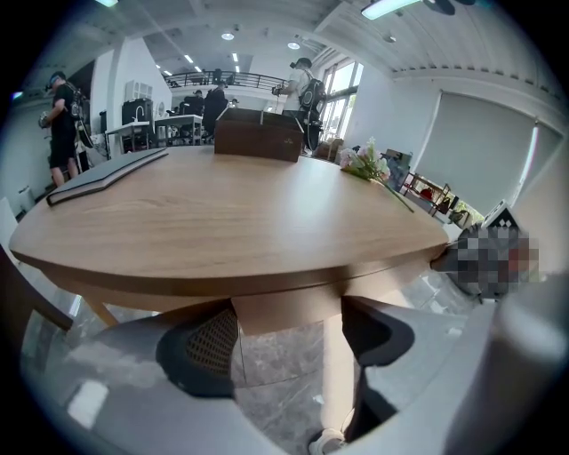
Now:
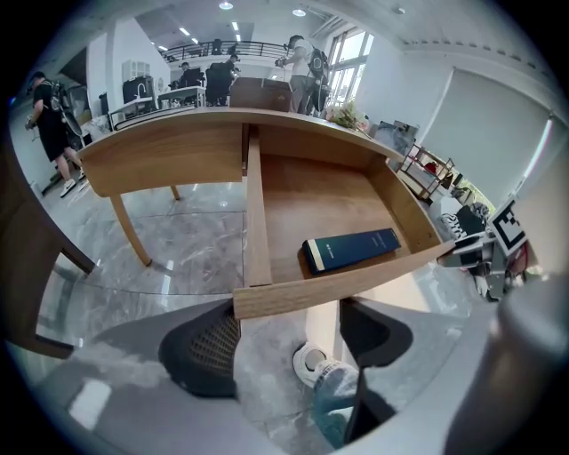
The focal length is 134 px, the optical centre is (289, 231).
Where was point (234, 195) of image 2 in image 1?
hidden
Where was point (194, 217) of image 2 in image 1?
hidden
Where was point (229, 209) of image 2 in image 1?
hidden
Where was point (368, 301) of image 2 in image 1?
on the gripper
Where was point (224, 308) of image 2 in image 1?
on the gripper
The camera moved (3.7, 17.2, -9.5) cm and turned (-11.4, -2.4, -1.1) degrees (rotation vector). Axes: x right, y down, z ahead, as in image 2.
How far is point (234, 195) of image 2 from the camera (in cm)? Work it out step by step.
In image 1: hidden, so can't triangulate
Depth ≈ 71.7 cm
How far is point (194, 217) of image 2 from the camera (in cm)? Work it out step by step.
In image 1: hidden, so can't triangulate
Depth ≈ 55.7 cm
